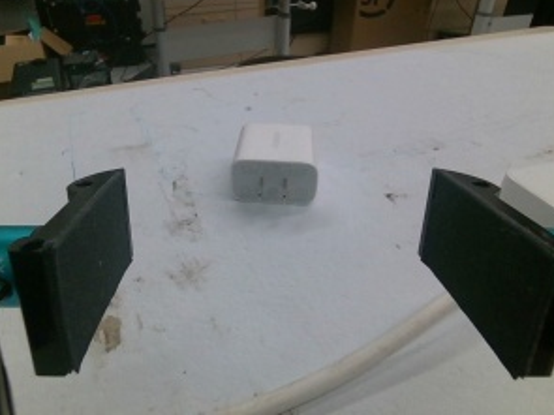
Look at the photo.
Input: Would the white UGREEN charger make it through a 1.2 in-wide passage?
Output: No.
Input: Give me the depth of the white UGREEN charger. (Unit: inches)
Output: About 8.6 in.
